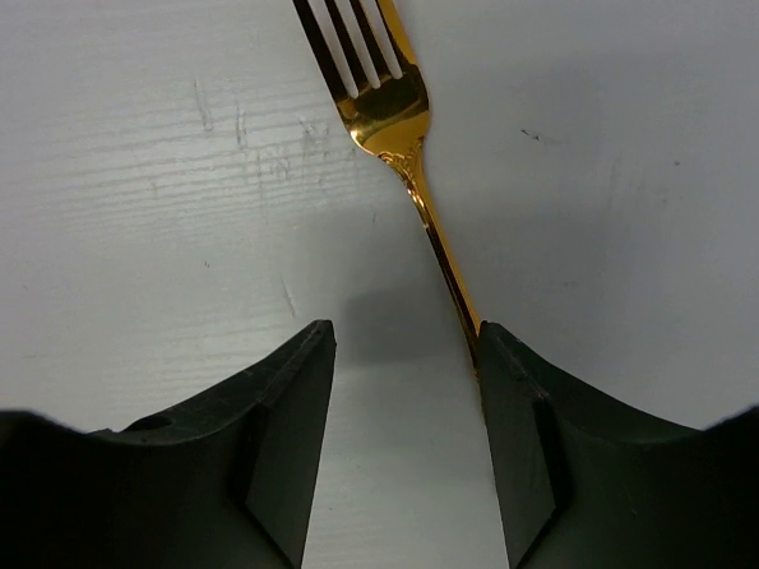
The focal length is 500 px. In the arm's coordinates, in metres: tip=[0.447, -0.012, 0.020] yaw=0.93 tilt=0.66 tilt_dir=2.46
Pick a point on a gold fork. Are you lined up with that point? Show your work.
Gold fork: pixel (387, 119)
Spot straight below the gripper: (403, 315)
Offset right in the image: about -0.005 m
Offset up in the image: about 0.061 m
Image right, in the arm's axes = (cos(yaw), sin(yaw)) = (cos(0.93), sin(0.93)) = (0.598, 0.802)
Image up, in the arm's axes = (-sin(yaw), cos(yaw)) = (-0.802, 0.598)
Move = offset right * image right + offset up * image up = -0.005 * (0.598, 0.802) + 0.061 * (-0.802, 0.598) = (-0.052, 0.032) m
New position = tip + move = (0.447, -0.012) + (-0.052, 0.032) = (0.395, 0.020) m
Distance to move = sqrt((-0.052)^2 + 0.032^2) = 0.061 m
Lined up (within 0.02 m)? 0.061 >= 0.02, so no
